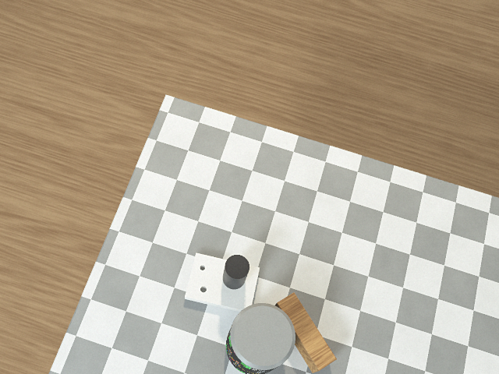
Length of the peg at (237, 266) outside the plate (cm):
6
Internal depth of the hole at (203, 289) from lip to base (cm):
1
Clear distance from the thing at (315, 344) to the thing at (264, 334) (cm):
1
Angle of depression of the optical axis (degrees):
68
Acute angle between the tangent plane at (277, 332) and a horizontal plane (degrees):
0
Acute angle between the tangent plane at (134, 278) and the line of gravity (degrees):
90
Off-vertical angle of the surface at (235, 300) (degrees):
90
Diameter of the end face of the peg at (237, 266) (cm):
3
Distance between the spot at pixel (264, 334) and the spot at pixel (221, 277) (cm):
14
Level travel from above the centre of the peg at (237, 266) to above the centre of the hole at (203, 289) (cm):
4
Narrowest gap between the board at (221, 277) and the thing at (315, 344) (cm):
3
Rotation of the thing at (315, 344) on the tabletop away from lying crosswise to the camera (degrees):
58
